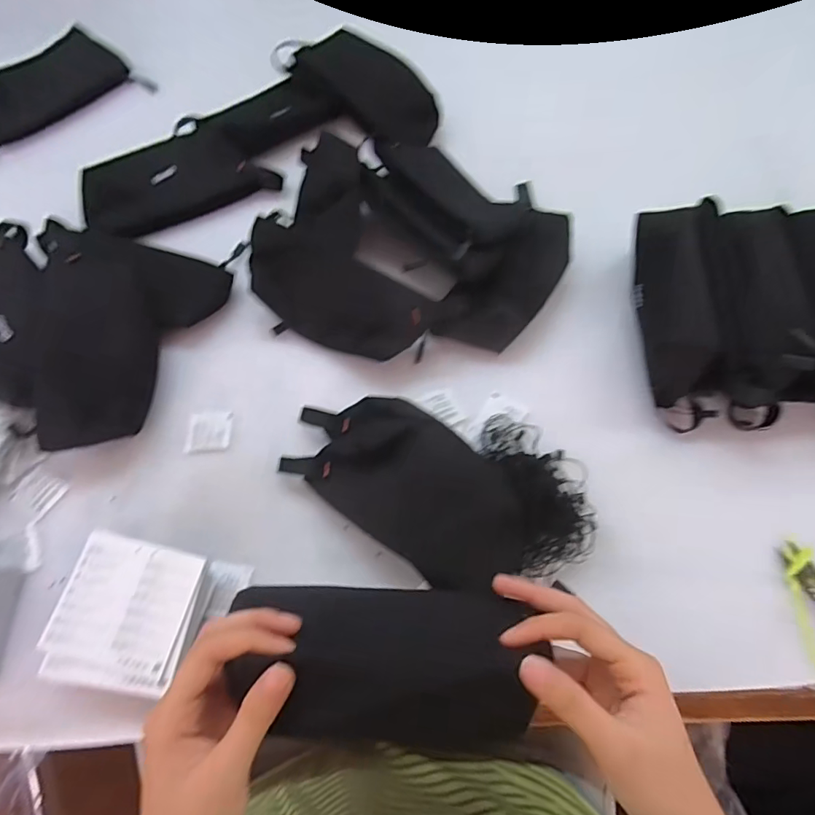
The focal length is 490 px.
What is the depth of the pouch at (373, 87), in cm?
60.8
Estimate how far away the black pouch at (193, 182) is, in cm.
57.0
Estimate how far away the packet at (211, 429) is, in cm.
46.9
